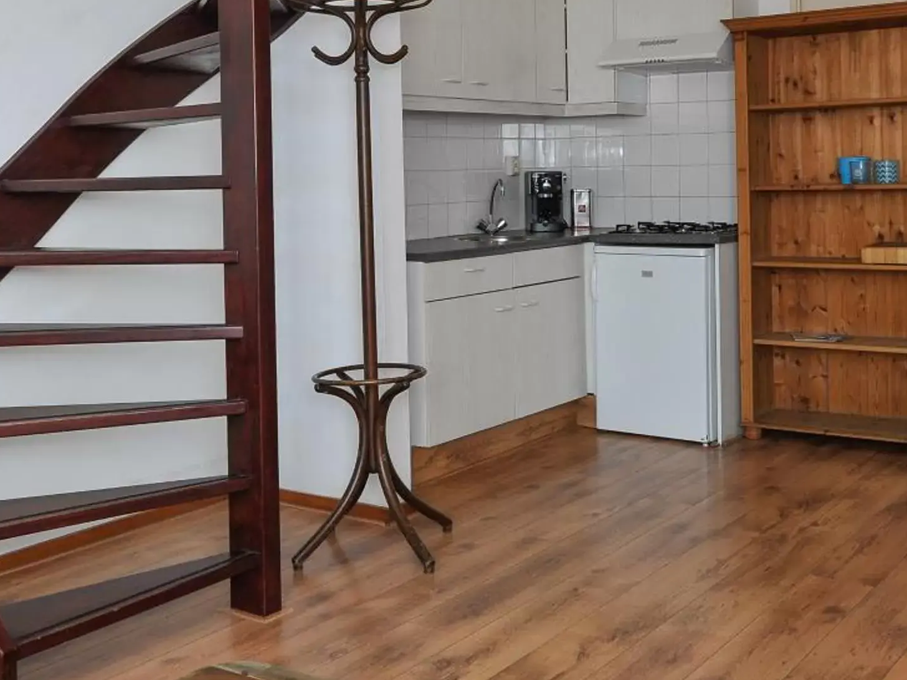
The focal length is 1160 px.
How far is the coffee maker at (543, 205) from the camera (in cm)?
595.3
